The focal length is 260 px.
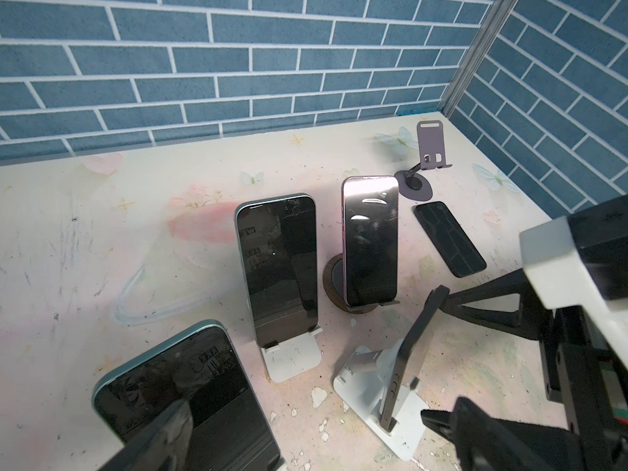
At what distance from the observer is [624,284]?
3.86 inches

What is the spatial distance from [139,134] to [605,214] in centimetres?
58.8

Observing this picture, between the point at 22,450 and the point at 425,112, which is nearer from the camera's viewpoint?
the point at 22,450

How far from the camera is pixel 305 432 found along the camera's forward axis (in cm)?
27.0

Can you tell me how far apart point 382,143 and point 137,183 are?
0.480 m

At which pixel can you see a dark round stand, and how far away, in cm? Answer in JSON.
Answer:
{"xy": [333, 281], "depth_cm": 37.0}

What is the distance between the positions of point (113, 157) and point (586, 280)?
1.842 feet

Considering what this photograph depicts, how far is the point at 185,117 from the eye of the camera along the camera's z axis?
0.493m

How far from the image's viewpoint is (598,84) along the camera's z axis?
51.6 cm

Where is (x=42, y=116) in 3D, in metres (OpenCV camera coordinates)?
(-0.397, -0.162, 0.408)

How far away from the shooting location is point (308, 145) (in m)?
0.548

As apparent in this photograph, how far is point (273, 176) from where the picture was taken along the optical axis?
1.578 ft

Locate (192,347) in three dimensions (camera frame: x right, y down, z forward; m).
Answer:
(-0.070, 0.061, 0.151)

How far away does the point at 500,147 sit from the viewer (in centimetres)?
68.5

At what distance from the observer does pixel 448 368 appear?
338mm

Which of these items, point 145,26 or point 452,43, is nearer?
point 145,26

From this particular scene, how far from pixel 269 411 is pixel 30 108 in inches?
20.04

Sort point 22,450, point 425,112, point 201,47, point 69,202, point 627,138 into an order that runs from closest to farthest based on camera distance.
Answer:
point 22,450
point 69,202
point 201,47
point 627,138
point 425,112
